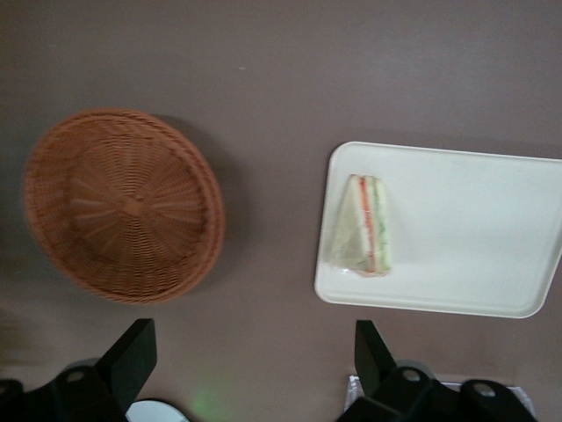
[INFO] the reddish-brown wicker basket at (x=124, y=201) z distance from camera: 52.4 centimeters
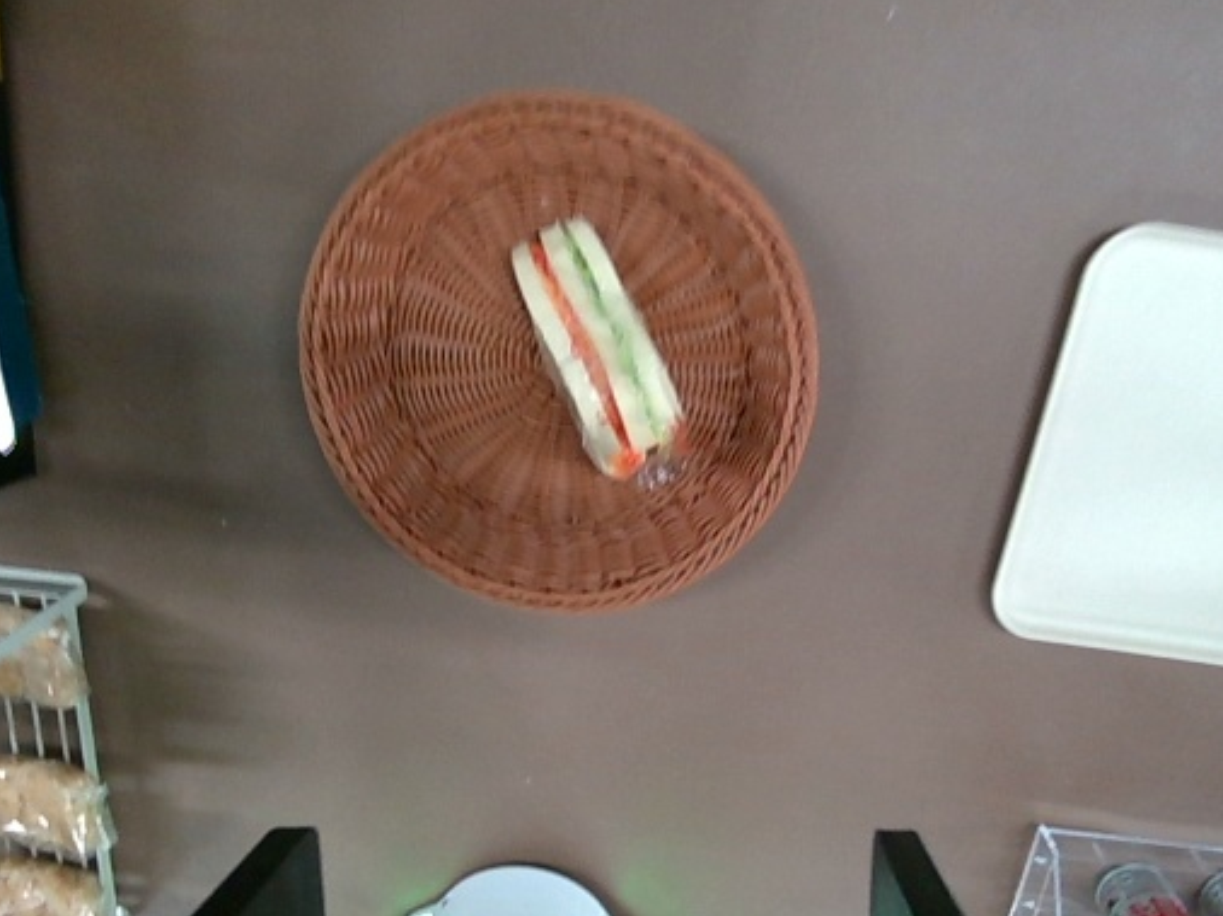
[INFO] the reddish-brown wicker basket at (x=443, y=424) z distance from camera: 58.5 centimeters
